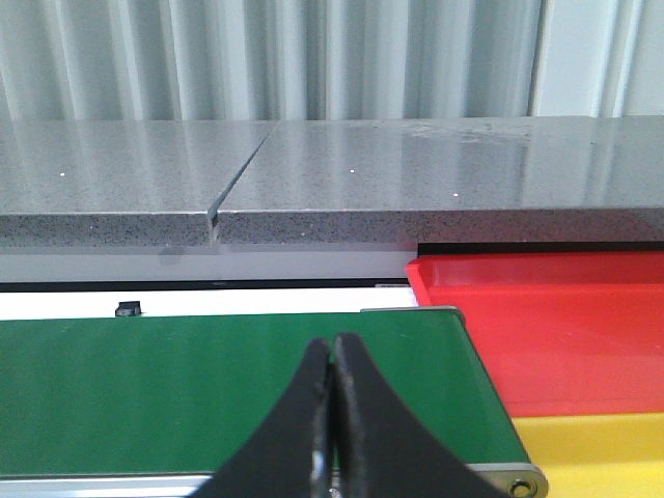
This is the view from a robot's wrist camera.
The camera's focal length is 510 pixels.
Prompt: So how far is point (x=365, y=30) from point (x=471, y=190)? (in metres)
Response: 0.579 metres

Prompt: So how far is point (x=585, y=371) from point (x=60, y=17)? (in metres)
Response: 1.067 metres

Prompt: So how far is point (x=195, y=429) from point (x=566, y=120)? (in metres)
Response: 0.978 metres

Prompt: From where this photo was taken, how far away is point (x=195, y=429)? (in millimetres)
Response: 274 millimetres

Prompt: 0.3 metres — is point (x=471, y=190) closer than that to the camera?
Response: No

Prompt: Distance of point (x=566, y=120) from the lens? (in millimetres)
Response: 1020 millimetres

